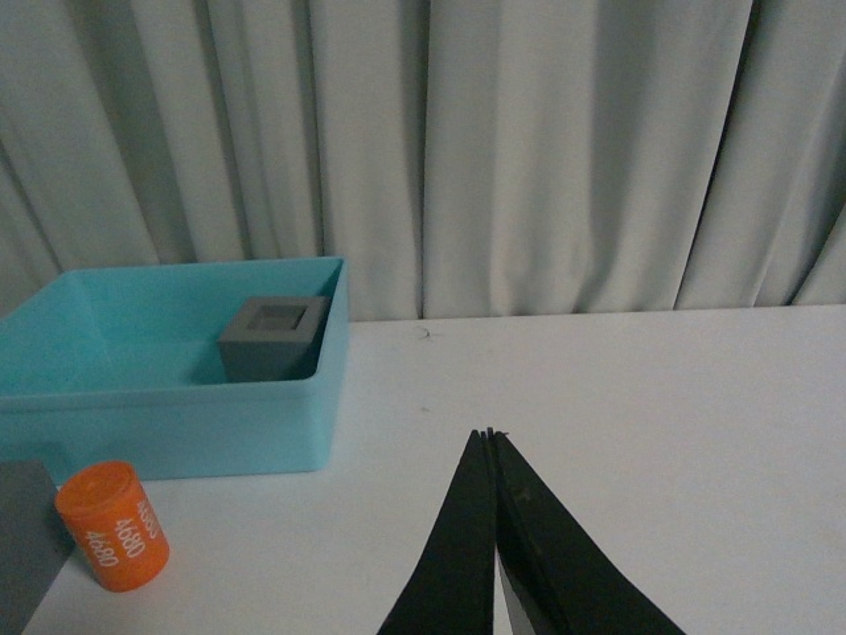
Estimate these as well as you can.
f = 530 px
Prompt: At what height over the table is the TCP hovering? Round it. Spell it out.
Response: eleven inches

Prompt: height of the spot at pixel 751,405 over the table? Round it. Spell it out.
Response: zero inches

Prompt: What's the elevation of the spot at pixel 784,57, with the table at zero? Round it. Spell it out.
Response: twelve inches

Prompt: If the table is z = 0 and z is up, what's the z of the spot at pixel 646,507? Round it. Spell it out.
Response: zero inches

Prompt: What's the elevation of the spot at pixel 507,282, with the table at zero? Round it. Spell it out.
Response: two inches

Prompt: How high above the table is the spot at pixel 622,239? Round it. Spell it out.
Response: four inches

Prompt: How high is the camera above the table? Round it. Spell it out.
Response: fourteen inches

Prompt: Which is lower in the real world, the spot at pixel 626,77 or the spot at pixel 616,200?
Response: the spot at pixel 616,200

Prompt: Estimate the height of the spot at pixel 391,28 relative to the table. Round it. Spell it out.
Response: thirteen inches

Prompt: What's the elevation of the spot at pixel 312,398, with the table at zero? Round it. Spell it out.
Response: four inches

